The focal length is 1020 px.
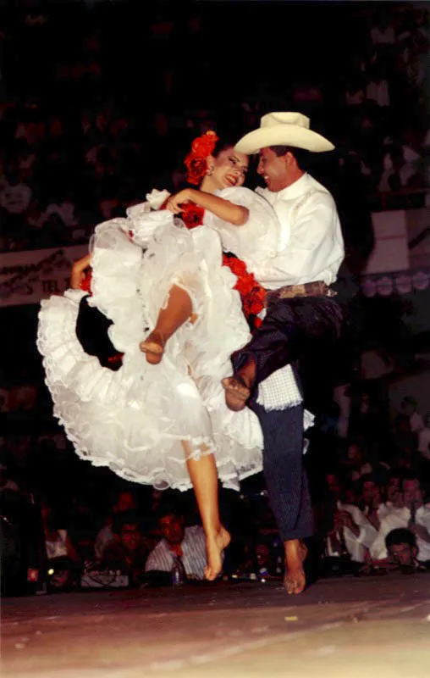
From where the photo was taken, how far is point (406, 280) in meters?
7.86

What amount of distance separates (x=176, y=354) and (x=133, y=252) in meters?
0.47

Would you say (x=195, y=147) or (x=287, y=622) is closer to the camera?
(x=287, y=622)

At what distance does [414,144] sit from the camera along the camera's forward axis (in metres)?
7.98

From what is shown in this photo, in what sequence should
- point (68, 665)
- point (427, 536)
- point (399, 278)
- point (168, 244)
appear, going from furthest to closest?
point (399, 278) > point (427, 536) > point (168, 244) > point (68, 665)

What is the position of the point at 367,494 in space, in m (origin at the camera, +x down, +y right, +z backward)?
(1.04, 1.02, -6.86)

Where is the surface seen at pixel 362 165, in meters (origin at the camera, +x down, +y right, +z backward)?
(-1.32, 1.13, -7.80)

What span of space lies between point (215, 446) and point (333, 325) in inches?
28.7

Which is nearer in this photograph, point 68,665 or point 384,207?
point 68,665

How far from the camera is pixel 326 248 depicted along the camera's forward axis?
443cm

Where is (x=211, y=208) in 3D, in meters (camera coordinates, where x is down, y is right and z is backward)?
(-0.53, -0.02, -4.16)

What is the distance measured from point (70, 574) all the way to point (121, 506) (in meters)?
0.57

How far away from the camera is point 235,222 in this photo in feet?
13.9

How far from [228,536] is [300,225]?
1.35m

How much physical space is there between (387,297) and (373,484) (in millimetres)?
1822

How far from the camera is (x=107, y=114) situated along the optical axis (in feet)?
27.3

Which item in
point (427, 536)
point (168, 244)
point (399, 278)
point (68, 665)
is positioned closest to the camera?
point (68, 665)

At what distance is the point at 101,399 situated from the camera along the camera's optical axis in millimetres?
4496

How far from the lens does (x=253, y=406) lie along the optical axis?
4449 mm

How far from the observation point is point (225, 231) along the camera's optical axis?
14.3 ft

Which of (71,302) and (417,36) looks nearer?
(71,302)

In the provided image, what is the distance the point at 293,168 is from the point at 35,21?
462 centimetres

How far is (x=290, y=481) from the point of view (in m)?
4.36
